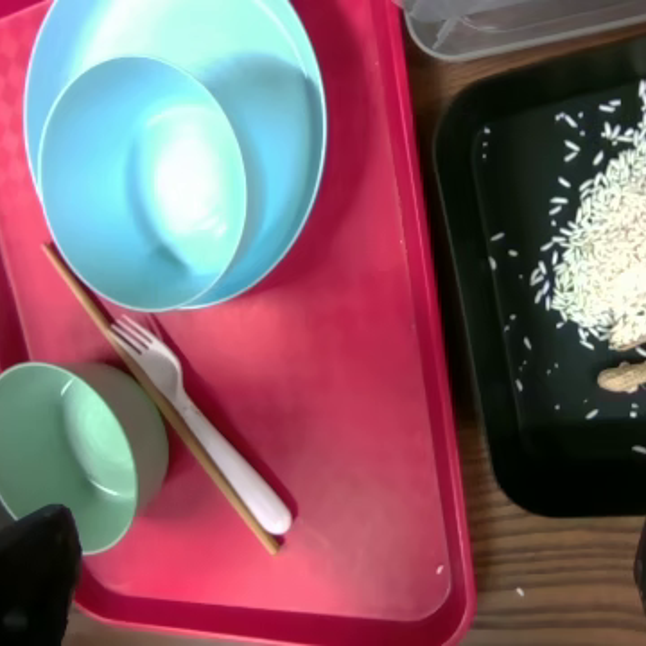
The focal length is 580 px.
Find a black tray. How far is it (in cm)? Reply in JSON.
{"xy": [571, 472], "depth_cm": 28.1}
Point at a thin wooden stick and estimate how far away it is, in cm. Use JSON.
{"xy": [169, 411], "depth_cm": 35.3}
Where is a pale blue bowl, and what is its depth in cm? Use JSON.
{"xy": [140, 155], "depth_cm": 32.5}
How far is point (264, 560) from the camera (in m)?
0.360
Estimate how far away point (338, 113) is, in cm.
28.8
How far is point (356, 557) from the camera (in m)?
0.338
